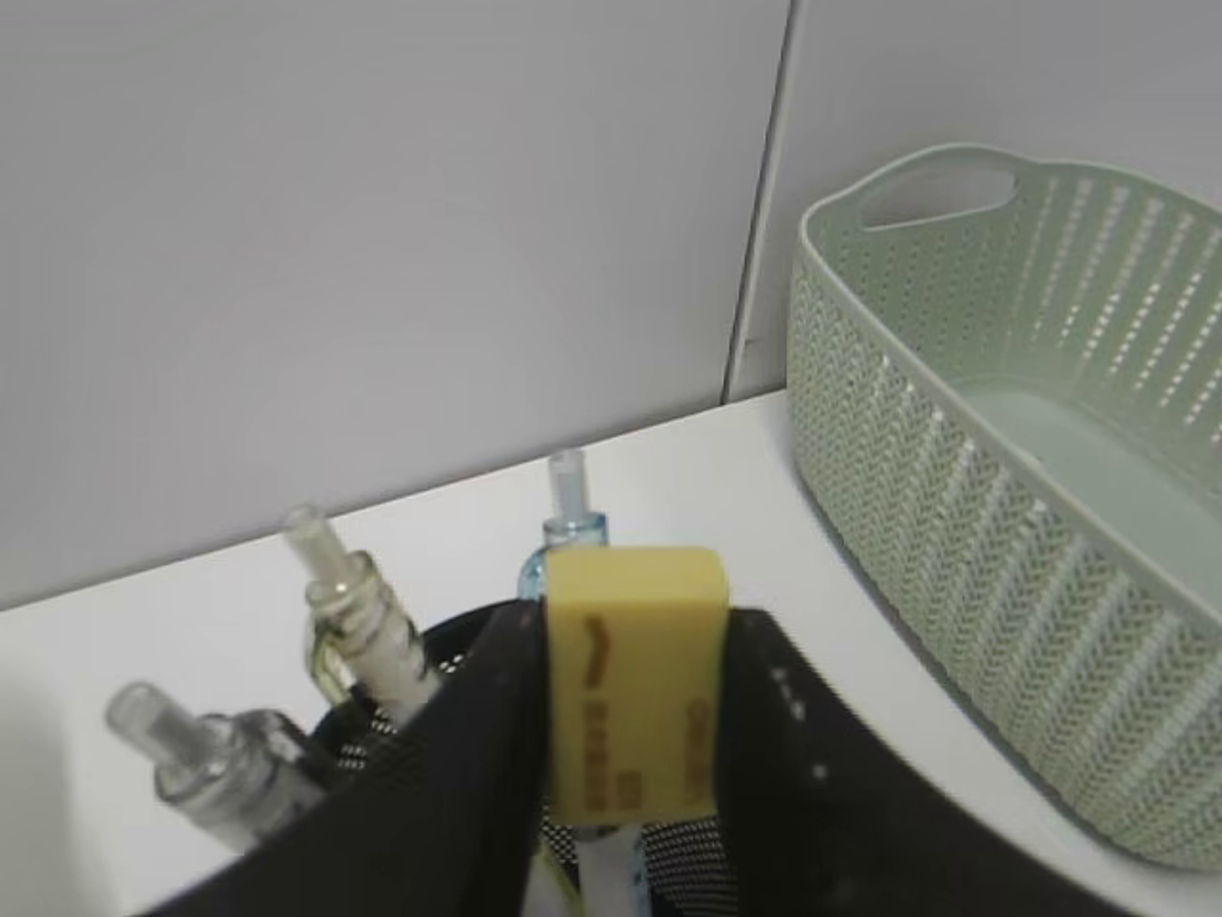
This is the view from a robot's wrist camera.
I'm curious how long the yellow eraser is. In millimetres, please. Answer in a sentence.
The real-world length of the yellow eraser comes to approximately 33mm.
Grasp planning: width of the yellow eraser (millimetres)? Answer in a sentence.
The yellow eraser is roughly 19mm across.
